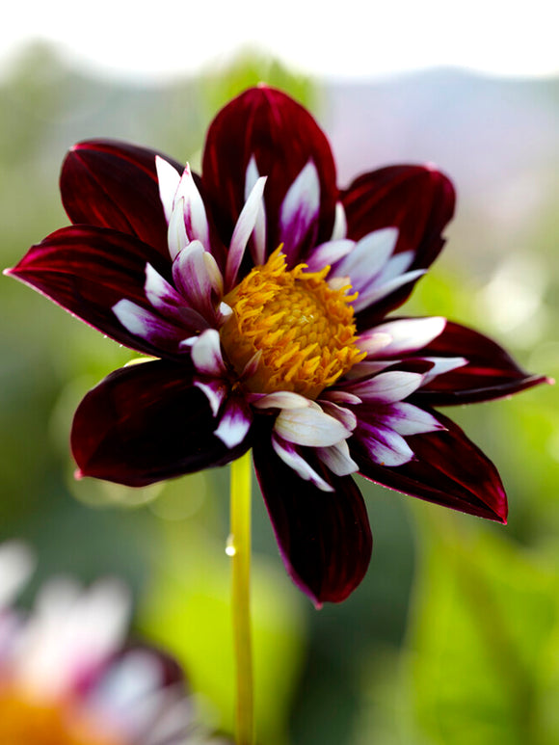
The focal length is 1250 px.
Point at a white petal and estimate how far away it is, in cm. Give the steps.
Location: (244, 231)
Edge pixels: (227, 289), (261, 176)
Size in the image = √((261 − 227)² + (289 − 176)²) = 118 px
True size ≈ 1.9 cm
Distance from the camera = focal length × true size / size in the image = 1250 × 1.9 / 118 = 20.1 cm
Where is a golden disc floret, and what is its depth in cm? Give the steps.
Location: (289, 329)
Edge pixels: (239, 284), (341, 375)
Size in the image = √((341 − 239)² + (375 − 284)²) = 137 px
True size ≈ 2.3 cm
Distance from the camera = focal length × true size / size in the image = 1250 × 2.3 / 137 = 21.0 cm
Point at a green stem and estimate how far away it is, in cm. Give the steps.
Location: (241, 591)
Edge pixels: (241, 458), (244, 744)
Size in the image = √((244 − 241)² + (744 − 458)²) = 286 px
True size ≈ 4.3 cm
Distance from the camera = focal length × true size / size in the image = 1250 × 4.3 / 286 = 18.8 cm
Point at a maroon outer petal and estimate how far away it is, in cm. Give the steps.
Location: (146, 427)
Edge pixels: (73, 429), (247, 439)
Size in the image = √((247 − 73)² + (439 − 429)²) = 174 px
True size ≈ 2.6 cm
Distance from the camera = focal length × true size / size in the image = 1250 × 2.6 / 174 = 18.7 cm
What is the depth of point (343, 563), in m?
0.190
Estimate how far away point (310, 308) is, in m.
0.219
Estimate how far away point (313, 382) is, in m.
0.212
